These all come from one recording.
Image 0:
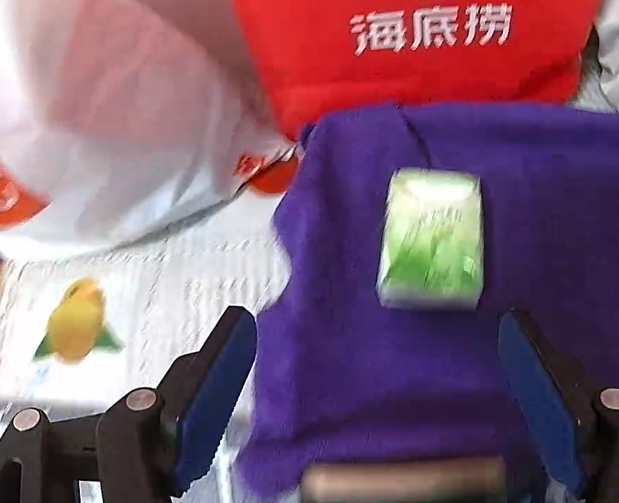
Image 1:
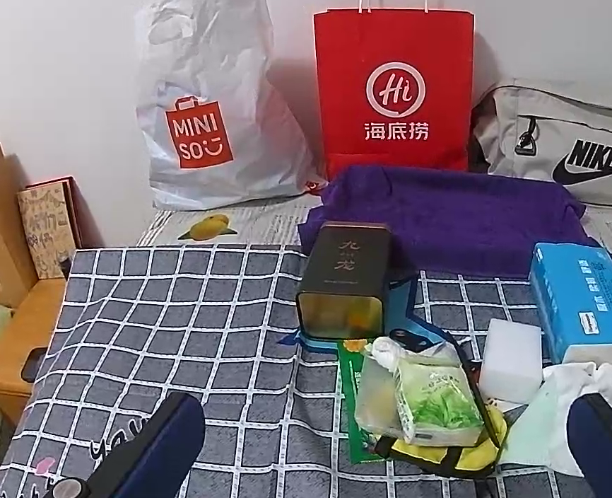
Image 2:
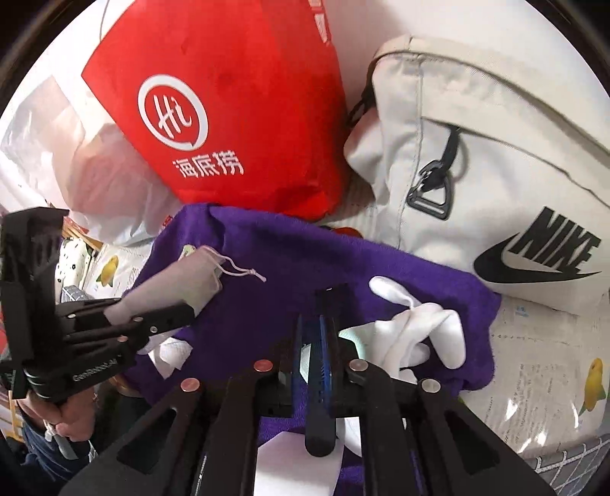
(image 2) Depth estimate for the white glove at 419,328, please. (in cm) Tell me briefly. Close to 12.0 cm.
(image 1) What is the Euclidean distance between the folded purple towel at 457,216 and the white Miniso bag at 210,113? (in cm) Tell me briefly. Approximately 36.6 cm.
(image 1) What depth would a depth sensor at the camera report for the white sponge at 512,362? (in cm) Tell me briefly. Its depth is about 31.6 cm.
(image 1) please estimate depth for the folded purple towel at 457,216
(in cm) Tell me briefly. The folded purple towel at 457,216 sits about 57.5 cm away.
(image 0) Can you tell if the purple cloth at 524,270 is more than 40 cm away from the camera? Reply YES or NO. NO
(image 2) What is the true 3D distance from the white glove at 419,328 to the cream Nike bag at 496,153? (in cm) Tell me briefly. Estimated: 11.8 cm.
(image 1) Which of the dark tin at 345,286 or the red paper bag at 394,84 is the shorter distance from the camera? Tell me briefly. The dark tin is closer.
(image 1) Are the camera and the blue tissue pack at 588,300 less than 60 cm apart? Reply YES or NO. YES
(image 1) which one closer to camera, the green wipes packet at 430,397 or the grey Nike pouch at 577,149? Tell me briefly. Going with the green wipes packet.
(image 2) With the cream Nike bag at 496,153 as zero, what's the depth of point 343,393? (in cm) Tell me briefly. Around -2.9 cm, I think.
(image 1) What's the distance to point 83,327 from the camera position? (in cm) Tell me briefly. I'd say 46.3 cm.
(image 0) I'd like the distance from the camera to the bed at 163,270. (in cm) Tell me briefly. Somewhere near 28.2 cm.
